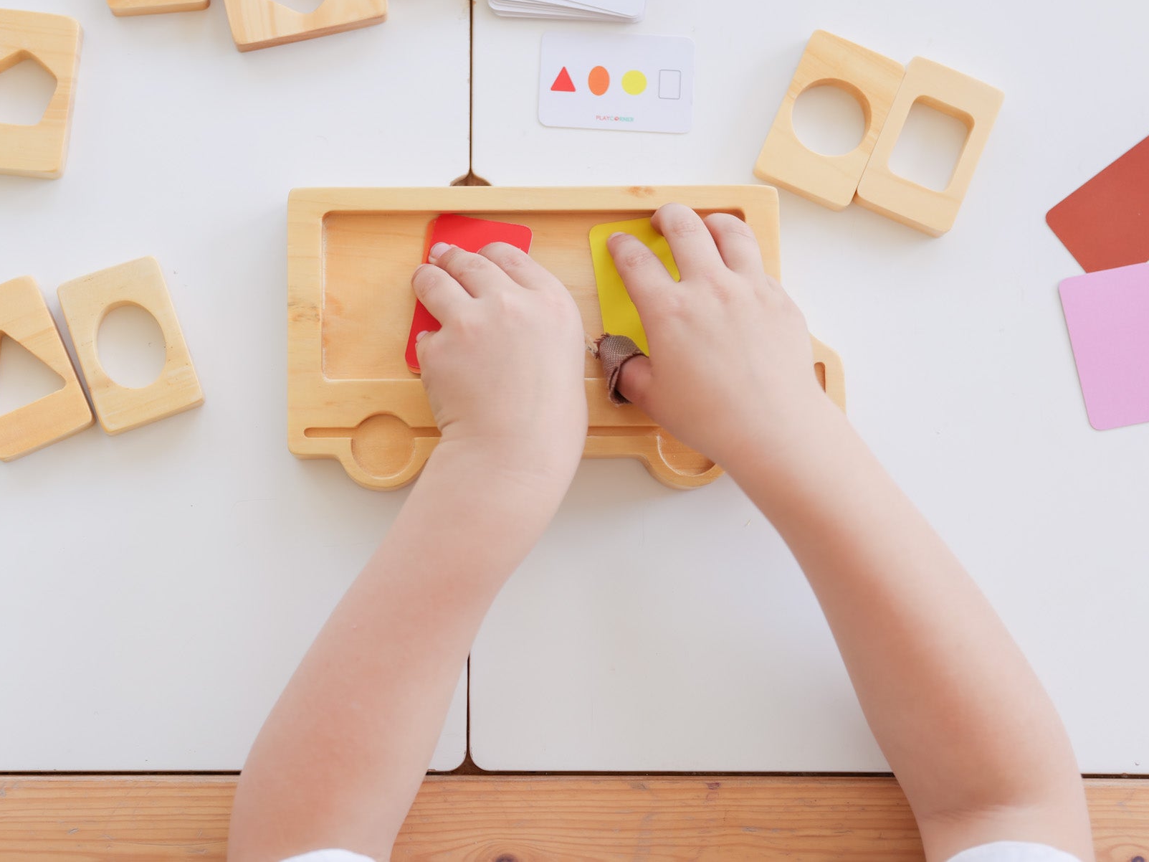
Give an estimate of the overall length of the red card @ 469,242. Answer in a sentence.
The estimated length of the red card @ 469,242 is 7.1 cm.

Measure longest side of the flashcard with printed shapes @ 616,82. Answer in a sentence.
Measured end to end, the flashcard with printed shapes @ 616,82 is approximately 6.8 cm.

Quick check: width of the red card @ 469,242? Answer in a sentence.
To grasp the red card @ 469,242, the gripper must open about 4.4 cm.

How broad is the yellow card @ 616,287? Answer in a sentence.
The yellow card @ 616,287 has a width of 4.8 cm.

